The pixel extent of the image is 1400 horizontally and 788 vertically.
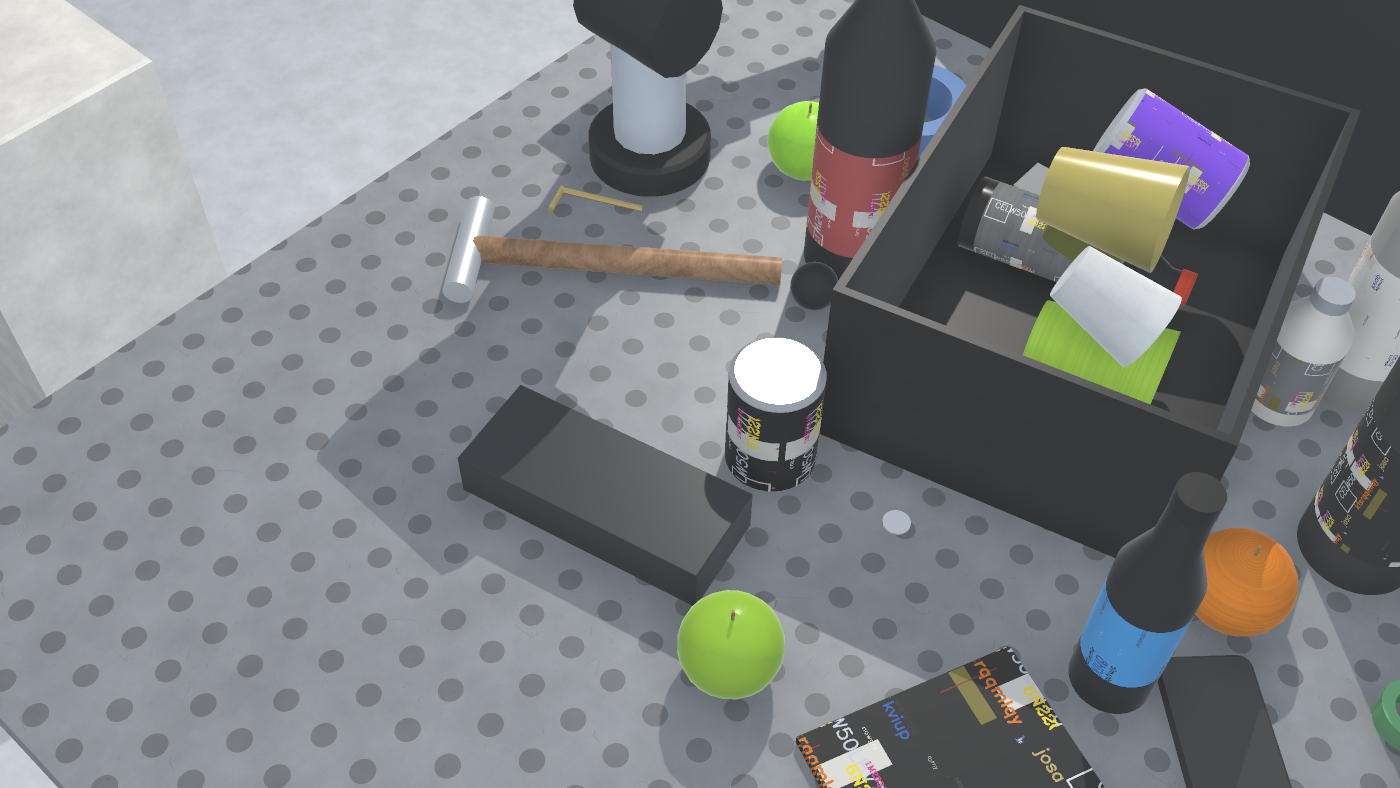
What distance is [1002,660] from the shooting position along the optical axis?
1.029 m

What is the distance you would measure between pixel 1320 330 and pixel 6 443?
1.052 m

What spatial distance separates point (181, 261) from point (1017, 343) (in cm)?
94.7

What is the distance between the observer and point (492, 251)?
126.9 cm

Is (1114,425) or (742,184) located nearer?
(1114,425)

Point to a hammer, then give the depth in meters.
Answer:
(587, 257), 1.265 meters

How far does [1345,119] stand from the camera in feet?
3.888

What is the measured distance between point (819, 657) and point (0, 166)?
36.29 inches

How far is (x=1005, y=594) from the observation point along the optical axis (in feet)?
3.529

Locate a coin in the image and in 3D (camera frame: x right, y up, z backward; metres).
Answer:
(896, 522), at (0.154, -0.101, -1.113)

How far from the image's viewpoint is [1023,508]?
1.110 meters

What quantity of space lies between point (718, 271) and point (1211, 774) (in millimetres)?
575

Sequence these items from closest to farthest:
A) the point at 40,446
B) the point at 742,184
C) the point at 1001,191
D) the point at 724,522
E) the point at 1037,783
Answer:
the point at 1037,783, the point at 724,522, the point at 40,446, the point at 1001,191, the point at 742,184

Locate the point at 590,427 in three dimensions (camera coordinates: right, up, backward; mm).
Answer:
(-86, -26, -1115)

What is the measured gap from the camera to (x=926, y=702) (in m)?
1.007

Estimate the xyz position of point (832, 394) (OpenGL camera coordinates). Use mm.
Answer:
(105, 0, -1126)

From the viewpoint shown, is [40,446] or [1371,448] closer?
[1371,448]

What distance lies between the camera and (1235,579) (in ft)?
3.308

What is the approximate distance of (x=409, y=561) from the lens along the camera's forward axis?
108.6cm
